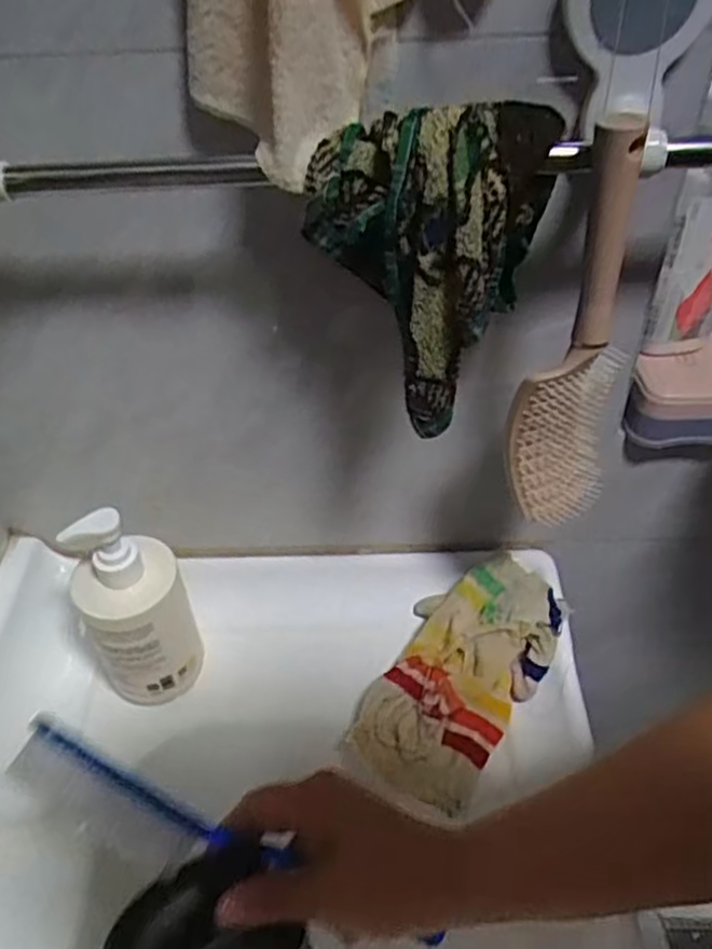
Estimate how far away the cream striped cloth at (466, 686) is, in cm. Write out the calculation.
Edge pixels: (526, 568), (388, 799)
Real span ≈ 21.4 cm
Span in pixels = √((526 - 388)² + (799 - 568)²) = 269 px
Focal length ≈ 750 px
Depth = focal length · real span / span in pixels = 750 · 21.4 / 269 = 59.7 cm
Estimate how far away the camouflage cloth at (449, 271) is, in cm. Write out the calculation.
Edge pixels: (428, 107), (428, 439)
Real span ≈ 18.5 cm
Span in pixels = 439 - 107 = 332 px
Depth = focal length · real span / span in pixels = 750 · 18.5 / 332 = 41.8 cm
